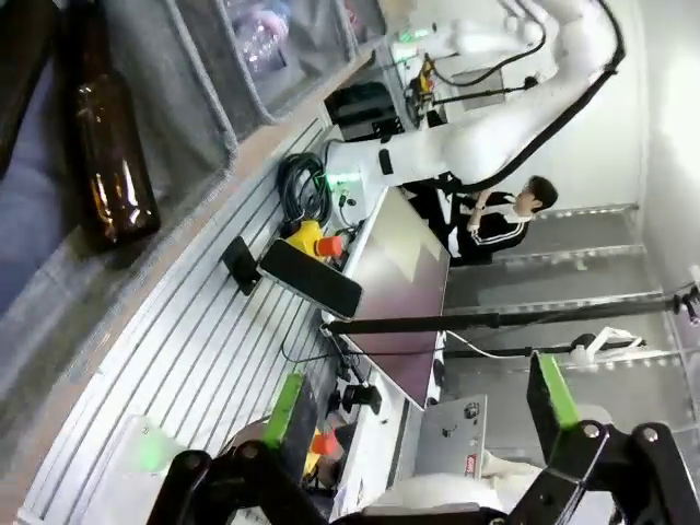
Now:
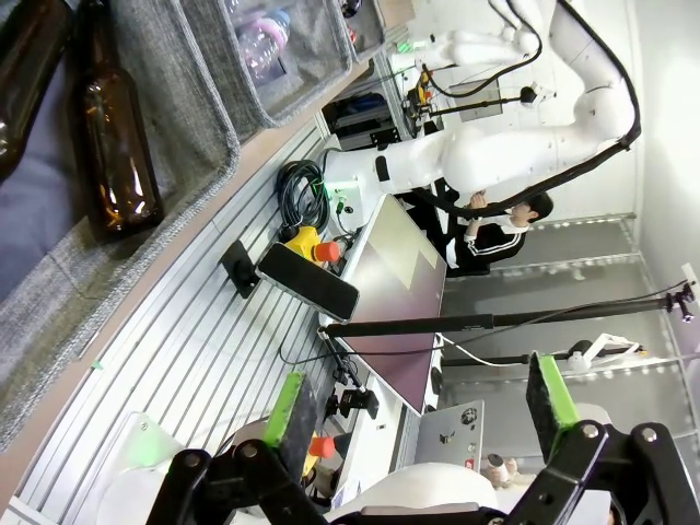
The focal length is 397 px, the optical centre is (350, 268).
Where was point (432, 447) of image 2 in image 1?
[434, 441]
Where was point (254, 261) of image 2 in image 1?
[255, 258]
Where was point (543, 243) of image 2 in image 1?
[545, 232]
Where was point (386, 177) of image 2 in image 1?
[390, 170]
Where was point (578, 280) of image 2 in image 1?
[580, 270]
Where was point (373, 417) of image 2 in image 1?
[376, 412]
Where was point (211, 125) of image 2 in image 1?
[209, 125]
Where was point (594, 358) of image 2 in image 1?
[597, 351]
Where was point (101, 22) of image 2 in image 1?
[92, 21]
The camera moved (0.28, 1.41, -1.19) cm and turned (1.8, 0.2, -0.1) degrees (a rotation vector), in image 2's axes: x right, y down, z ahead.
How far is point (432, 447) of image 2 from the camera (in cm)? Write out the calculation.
Same point in image 1: (434, 441)
Lens distortion: too large to triangulate
Estimated depth ~ 100.6 cm
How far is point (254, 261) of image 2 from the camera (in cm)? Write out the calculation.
Same point in image 1: (255, 258)
Lens distortion: small
Corrected for the turn = (255, 258) rotated by (-1.8, -0.2, 0.1) degrees = (254, 270)
Disparity in y = 270 - 261 = 9 px, too small to triangulate
Estimated depth ~ 66.2 cm
